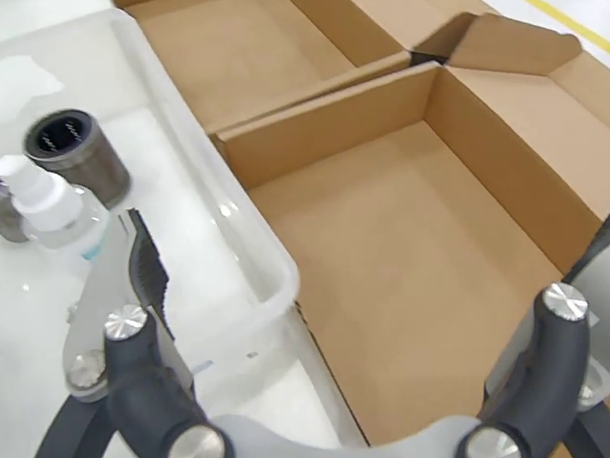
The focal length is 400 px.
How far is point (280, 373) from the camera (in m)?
0.276
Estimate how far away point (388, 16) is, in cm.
43.2
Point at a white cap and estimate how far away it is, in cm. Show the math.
Location: (42, 196)
Edge pixels: (3, 156), (70, 223)
Apparent size = sqrt((70 - 3)**2 + (223 - 156)**2) = 95 px
Real size ~ 4.8 cm
Depth = focal length * real size / apparent size = 400 * 4.8 / 95 = 20.2 cm
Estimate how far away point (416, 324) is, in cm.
29.8
